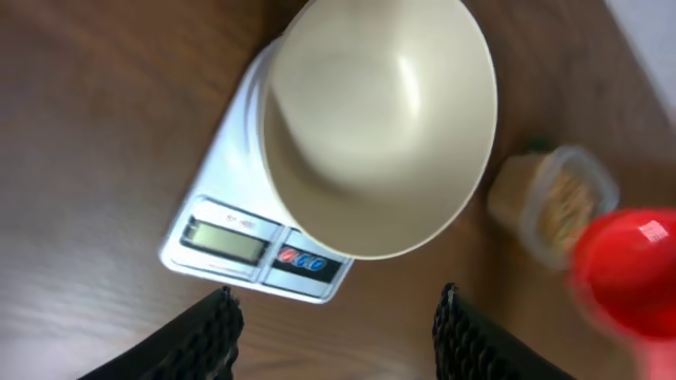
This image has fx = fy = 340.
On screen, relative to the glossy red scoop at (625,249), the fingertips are lower.
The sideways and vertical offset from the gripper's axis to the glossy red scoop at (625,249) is 153 mm to the right and 36 mm down.
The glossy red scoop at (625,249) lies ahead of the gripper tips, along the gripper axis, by 79 mm.
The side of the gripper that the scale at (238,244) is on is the left.
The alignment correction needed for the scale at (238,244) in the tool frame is 79 mm to the left and 81 mm down.
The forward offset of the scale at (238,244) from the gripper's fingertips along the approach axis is 148 mm.
